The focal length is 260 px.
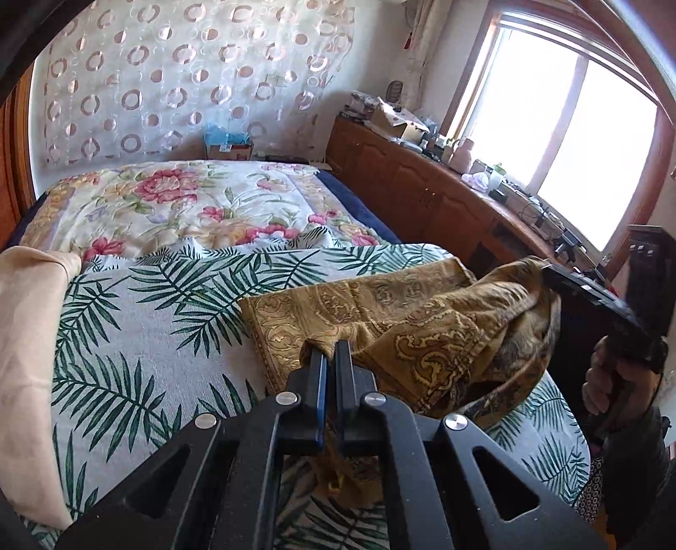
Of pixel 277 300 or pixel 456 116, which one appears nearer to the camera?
pixel 277 300

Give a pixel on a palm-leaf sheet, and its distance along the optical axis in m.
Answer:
(148, 322), 0.165 m

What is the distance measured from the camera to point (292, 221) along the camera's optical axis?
0.82m

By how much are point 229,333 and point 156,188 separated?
0.90 meters

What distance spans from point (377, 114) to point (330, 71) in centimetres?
51.1

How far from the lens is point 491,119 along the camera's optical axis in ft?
4.04

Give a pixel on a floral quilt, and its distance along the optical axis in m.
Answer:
(190, 203), 0.746 m

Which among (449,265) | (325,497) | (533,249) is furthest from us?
(533,249)

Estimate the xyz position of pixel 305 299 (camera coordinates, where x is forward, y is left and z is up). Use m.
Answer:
(0.211, 0.021, -0.012)

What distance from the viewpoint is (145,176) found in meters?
0.79

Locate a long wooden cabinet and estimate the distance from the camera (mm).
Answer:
(402,186), 1418 mm

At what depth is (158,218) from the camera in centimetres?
64.4

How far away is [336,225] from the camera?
34.73 inches

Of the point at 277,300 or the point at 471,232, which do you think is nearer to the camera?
the point at 277,300

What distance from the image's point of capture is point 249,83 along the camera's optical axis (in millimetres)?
1278

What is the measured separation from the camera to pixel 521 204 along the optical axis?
112.9 cm

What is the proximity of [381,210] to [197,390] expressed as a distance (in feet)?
5.23

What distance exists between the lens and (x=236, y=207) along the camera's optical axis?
80.3 cm

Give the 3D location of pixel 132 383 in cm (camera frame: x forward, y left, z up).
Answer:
(12.8, 13.3, -6.6)

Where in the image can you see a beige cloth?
(30, 322)

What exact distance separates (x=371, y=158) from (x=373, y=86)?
2.611 feet

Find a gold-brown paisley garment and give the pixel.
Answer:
(402, 313)
